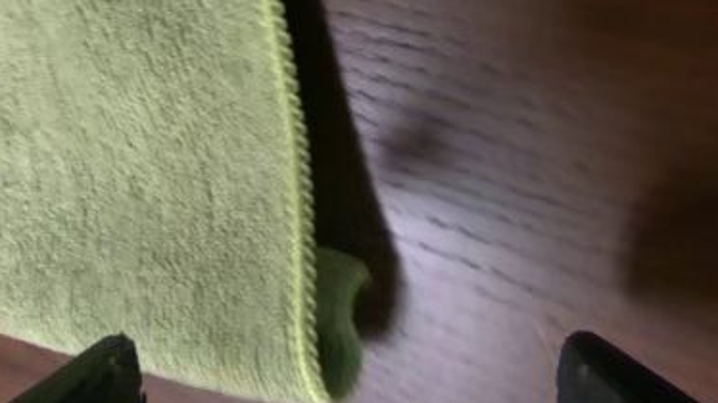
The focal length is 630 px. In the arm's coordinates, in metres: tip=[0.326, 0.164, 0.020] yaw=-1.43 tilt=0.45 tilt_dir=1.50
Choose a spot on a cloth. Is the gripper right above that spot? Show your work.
Cloth: pixel (22, 131)
Spot straight below the gripper: (415, 279)
Offset right in the image ≈ -0.108 m
Offset up in the image ≈ 0.017 m
Image right, in the arm's axes = (cos(yaw), sin(yaw)) = (cos(-1.43), sin(-1.43)) = (0.140, -0.990)
Image up, in the arm's axes = (-sin(yaw), cos(yaw)) = (0.990, 0.140)
Move = offset right · image right + offset up · image up = -0.108 · (0.140, -0.990) + 0.017 · (0.990, 0.140) = (0.002, 0.109) m
Goal = tip + move = (0.326, 0.164) + (0.002, 0.109) = (0.328, 0.273) m
Length of the move = √(0.002² + 0.109²) = 0.109 m
Lined up (within 0.02 m)? 0.109 ≥ 0.02, so no
